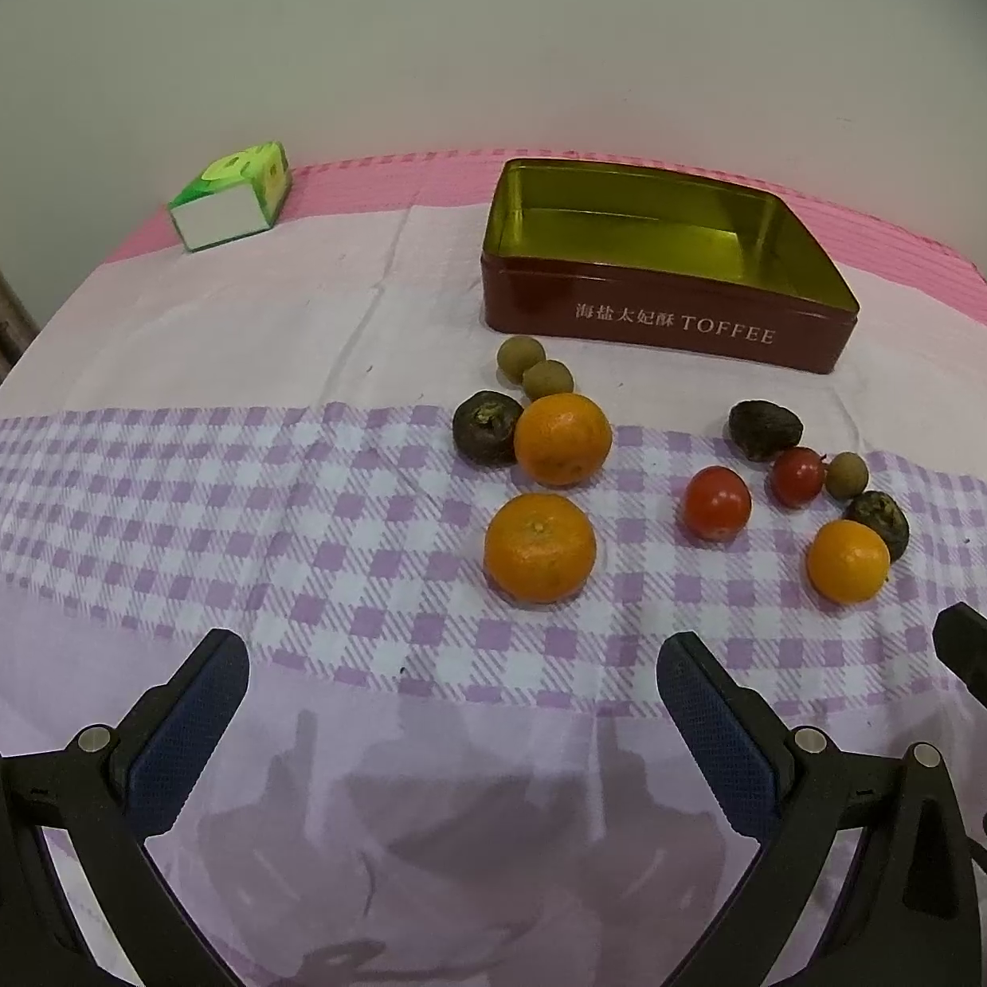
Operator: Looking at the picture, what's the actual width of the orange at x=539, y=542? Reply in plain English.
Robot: I'd say 1.7 inches.
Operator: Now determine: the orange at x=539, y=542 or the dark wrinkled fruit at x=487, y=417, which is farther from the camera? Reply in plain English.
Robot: I'd go with the dark wrinkled fruit.
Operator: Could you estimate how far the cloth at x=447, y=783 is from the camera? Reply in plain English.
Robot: Roughly 6.4 inches.
